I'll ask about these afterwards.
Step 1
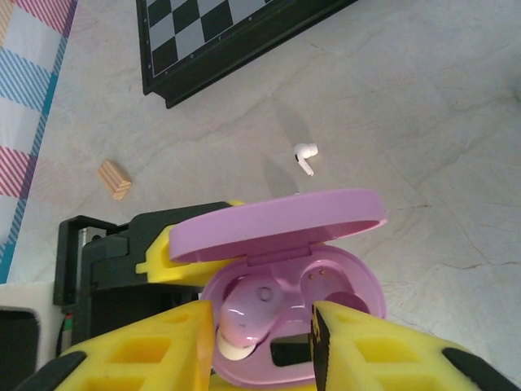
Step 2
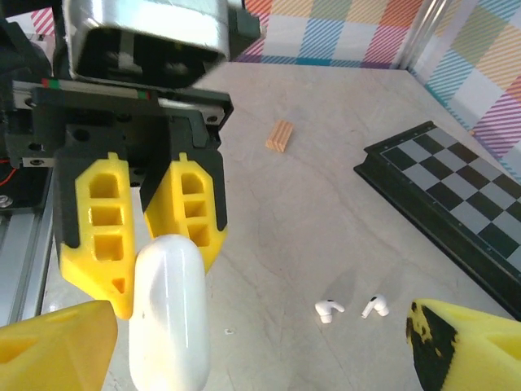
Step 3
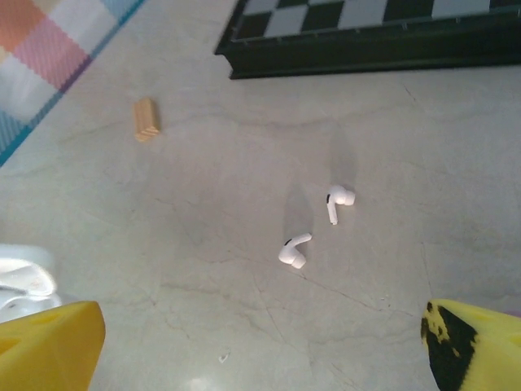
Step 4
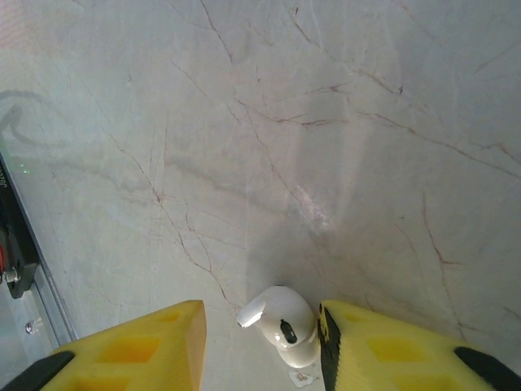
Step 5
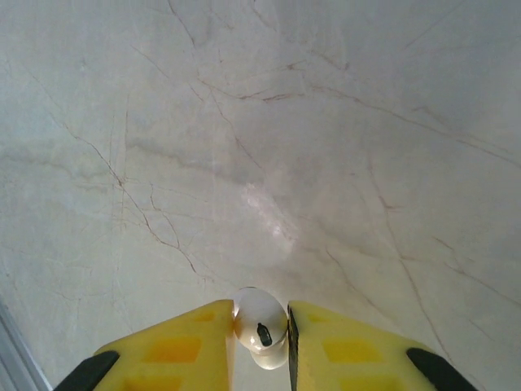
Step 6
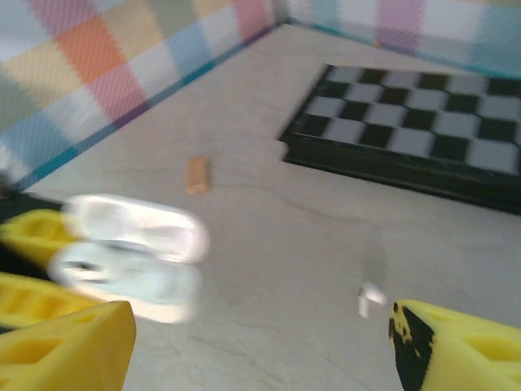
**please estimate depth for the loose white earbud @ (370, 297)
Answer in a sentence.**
That's 30.0 cm.

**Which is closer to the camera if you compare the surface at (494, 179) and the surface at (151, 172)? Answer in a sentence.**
The surface at (494, 179) is in front.

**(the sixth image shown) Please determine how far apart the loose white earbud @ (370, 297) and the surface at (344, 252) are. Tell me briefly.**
Somewhere around 5.9 cm.

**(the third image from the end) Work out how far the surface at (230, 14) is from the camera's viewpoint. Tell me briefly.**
10.2 cm or so.

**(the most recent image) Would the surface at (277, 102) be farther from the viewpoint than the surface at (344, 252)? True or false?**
True

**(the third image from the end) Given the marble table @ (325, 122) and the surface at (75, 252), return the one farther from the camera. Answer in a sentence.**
The surface at (75, 252) lies farther out.

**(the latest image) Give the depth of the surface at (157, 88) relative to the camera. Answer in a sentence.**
The depth is 67.7 cm.

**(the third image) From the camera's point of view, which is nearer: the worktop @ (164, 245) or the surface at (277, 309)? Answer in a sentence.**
Pretty sure it's the surface at (277, 309).

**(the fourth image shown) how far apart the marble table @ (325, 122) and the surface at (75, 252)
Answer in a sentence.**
I'd say 19.0 cm.

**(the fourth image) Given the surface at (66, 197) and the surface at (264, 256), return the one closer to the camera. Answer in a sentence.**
The closer one is the surface at (264, 256).

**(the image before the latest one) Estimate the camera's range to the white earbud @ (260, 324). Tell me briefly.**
Approximately 8.6 cm.

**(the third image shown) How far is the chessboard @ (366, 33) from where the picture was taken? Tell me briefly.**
Around 28.7 cm.

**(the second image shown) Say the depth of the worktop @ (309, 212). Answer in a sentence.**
Its depth is about 42.0 cm.

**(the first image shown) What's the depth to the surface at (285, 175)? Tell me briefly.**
Roughly 32.1 cm from the viewpoint.

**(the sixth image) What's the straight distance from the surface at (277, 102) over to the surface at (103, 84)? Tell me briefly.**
roughly 33.7 cm

